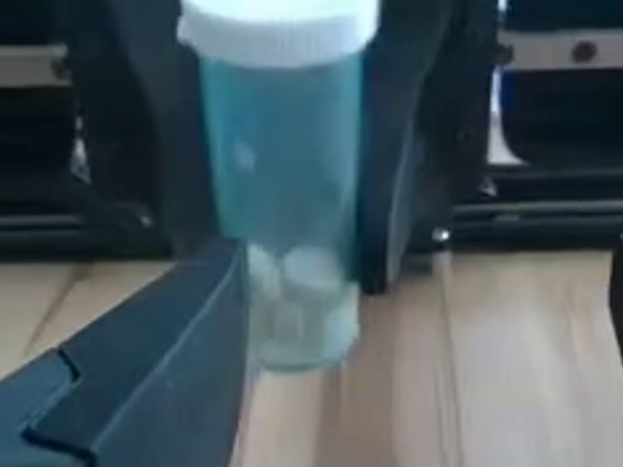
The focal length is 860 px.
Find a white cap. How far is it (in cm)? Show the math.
Position in the image: (277, 6)
Edges: (181, 9), (377, 9)
Size in the image = 377 - 181 = 196 px
Real size ≈ 2.7 cm
Depth = focal length * real size / size in the image = 860 * 2.7 / 196 = 11.8 cm
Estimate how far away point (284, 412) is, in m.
0.416
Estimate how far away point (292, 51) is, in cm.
11.5
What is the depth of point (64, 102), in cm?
20.3
